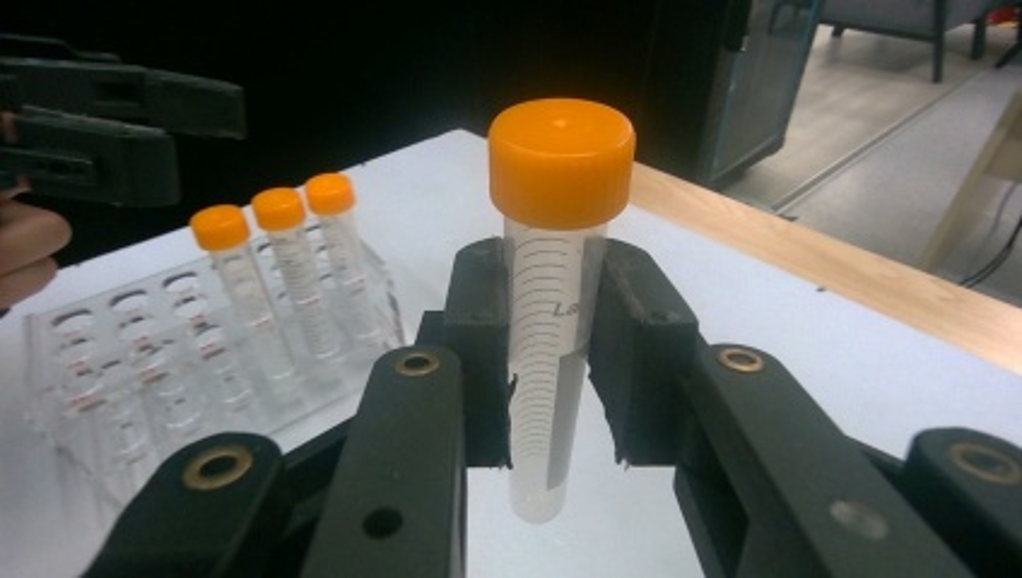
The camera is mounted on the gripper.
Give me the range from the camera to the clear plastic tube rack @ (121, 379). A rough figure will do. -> 22cm
